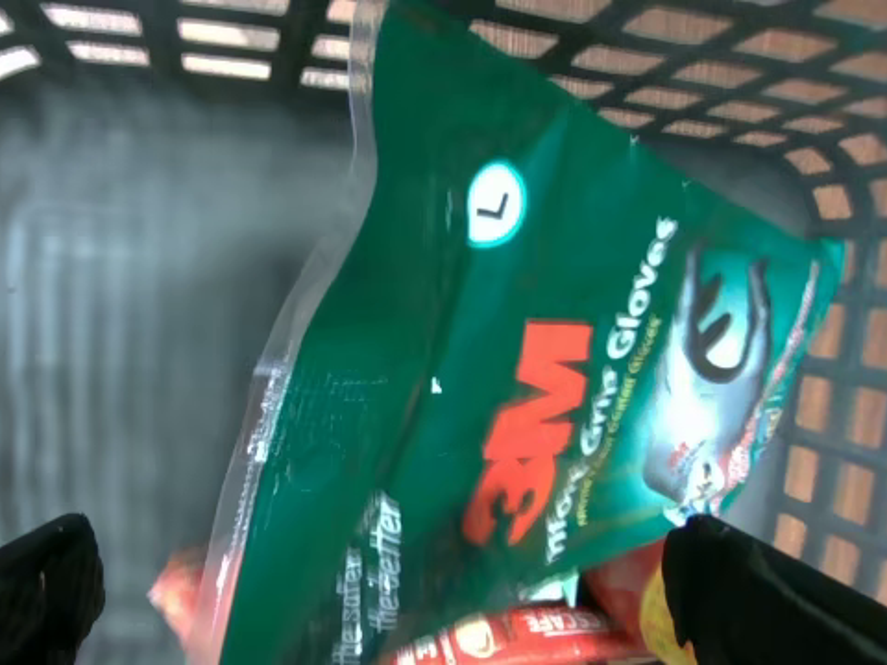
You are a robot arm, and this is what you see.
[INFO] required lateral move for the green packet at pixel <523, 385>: Right
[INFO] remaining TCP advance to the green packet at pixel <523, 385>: 5 cm
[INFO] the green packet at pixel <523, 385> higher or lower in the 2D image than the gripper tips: Higher
